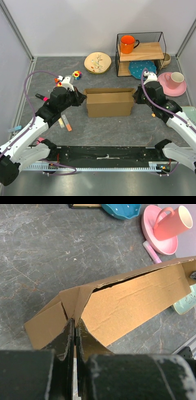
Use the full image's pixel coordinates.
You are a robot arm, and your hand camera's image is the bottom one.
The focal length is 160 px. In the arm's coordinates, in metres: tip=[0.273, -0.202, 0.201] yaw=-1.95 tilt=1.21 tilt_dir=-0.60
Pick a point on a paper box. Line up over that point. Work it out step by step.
Paper box: pixel (128, 306)
Where the gripper would land: (39, 332)
Gap right in the picture ~ 0.079 m
Gap up in the picture ~ 0.026 m
Picture right, in the arm's axes = (cos(yaw), sin(yaw)) = (cos(-1.95), sin(-1.95)) = (-0.370, -0.929)
Picture up, in the arm's axes = (-sin(yaw), cos(yaw)) = (0.929, -0.370)
Move = gap right * picture right + gap up * picture up = 0.079 * (-0.370, -0.929) + 0.026 * (0.929, -0.370) = (-0.005, -0.083) m
Target = tip + move = (0.273, -0.202) + (-0.005, -0.083) = (0.268, -0.285) m
Distance to move = sqrt((-0.005)**2 + (-0.083)**2) = 0.083 m
Lined up to begin with (within 0.02 m)? 0.083 >= 0.02, so no
